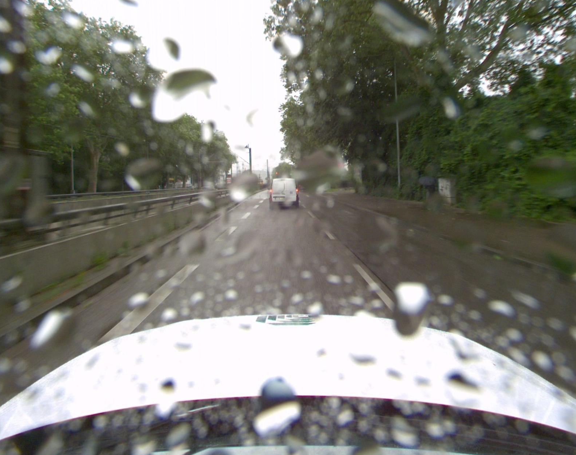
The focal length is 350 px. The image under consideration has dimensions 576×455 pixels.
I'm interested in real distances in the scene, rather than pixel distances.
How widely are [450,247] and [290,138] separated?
180 ft

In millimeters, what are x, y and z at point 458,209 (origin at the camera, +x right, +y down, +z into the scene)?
(7468, -814, 15724)

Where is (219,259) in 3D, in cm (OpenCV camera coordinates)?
(-138, 61, 721)

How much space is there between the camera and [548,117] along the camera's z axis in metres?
14.1

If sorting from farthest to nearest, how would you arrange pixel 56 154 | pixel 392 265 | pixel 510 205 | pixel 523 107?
pixel 56 154 → pixel 523 107 → pixel 510 205 → pixel 392 265

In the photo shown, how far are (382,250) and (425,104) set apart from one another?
1556 cm

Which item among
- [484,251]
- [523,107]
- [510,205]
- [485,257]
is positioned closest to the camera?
[485,257]

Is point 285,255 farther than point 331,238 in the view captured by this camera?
No

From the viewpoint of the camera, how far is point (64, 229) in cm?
530

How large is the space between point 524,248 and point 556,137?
9545 mm

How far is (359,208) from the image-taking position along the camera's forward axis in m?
20.5

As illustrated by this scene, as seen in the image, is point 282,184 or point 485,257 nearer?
point 485,257

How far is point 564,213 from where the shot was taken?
11.2 metres

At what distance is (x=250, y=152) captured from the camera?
5344cm

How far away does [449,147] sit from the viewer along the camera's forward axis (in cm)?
1883

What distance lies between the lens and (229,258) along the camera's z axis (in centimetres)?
736

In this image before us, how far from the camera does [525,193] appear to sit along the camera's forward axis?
40.8 feet

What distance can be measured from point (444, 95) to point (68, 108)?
3230 centimetres

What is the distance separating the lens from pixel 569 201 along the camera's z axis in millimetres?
10661

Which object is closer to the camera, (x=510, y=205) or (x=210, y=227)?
(x=210, y=227)

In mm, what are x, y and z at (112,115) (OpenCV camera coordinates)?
(-27464, -17237, 52914)

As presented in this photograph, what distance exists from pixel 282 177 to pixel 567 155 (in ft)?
41.1

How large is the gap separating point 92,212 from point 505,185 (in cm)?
1417
